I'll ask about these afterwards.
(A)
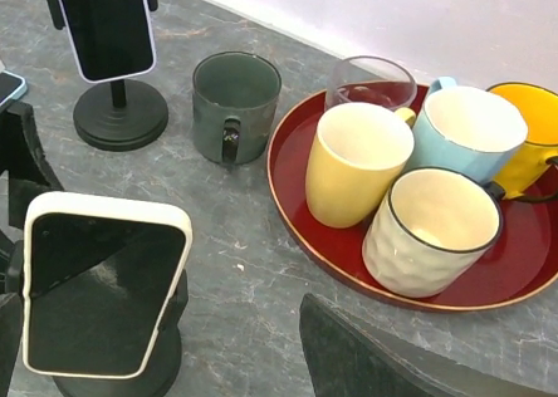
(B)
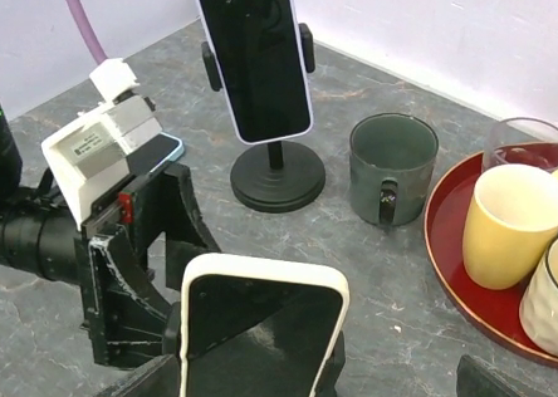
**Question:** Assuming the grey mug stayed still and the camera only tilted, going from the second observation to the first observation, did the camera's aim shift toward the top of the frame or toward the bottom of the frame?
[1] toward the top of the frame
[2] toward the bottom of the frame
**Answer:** [2]

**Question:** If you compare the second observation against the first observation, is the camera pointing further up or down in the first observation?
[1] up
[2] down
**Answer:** [2]

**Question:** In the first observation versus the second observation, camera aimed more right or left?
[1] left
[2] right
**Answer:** [2]

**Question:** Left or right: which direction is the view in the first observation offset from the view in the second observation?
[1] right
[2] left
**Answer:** [1]

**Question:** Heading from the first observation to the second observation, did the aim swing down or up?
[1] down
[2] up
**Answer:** [2]

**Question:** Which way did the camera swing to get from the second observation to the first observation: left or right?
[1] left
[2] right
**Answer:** [2]

